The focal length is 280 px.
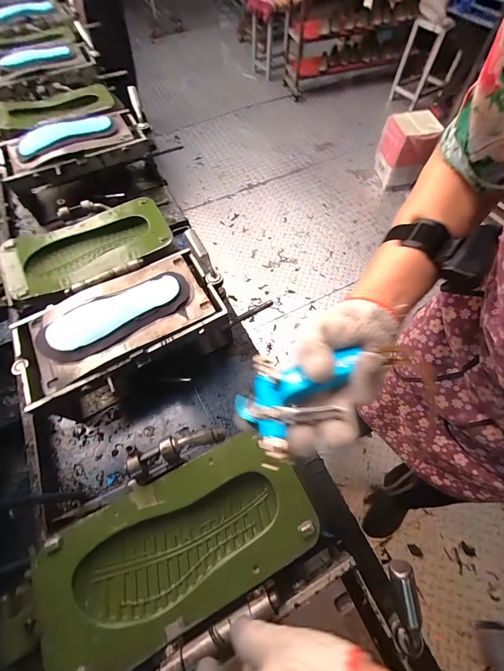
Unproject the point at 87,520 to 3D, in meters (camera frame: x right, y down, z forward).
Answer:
(-0.222, 0.250, 0.380)

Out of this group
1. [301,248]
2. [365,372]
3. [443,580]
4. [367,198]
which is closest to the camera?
[365,372]

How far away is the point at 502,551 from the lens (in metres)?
1.05

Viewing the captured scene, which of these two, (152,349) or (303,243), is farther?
(303,243)

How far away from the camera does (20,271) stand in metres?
0.59

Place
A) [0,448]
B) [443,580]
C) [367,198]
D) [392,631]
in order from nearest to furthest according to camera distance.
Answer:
[392,631], [443,580], [0,448], [367,198]

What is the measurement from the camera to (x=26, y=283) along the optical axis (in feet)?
1.89

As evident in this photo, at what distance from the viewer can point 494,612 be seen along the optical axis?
37.96 inches

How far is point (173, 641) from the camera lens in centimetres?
33.0

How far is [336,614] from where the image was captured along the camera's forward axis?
1.099 feet

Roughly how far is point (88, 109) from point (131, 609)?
1.39 m

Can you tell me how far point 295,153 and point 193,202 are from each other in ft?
3.52

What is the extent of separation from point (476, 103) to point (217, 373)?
22.40 inches

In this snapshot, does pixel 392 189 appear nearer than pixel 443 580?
No

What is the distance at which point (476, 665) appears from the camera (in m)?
0.89

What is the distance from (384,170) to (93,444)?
2330 mm

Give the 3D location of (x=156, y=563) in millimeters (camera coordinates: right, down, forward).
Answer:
(-130, 310, 383)

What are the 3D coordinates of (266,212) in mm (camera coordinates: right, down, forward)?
(104, -888, 2036)

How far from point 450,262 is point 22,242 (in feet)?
2.62

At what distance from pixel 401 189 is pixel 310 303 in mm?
1248

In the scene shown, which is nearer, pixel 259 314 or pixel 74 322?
pixel 74 322

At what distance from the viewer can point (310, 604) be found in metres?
0.34

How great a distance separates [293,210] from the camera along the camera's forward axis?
79.49 inches
